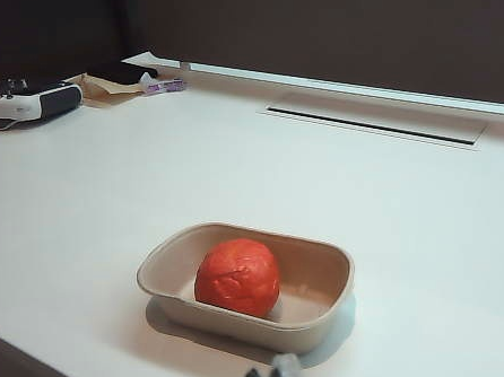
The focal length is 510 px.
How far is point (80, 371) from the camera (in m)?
0.42
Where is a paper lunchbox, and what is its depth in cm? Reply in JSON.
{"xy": [321, 326], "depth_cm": 39.8}
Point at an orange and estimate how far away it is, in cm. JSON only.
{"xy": [239, 275], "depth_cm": 41.7}
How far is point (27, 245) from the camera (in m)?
0.58
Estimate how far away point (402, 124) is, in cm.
83.8
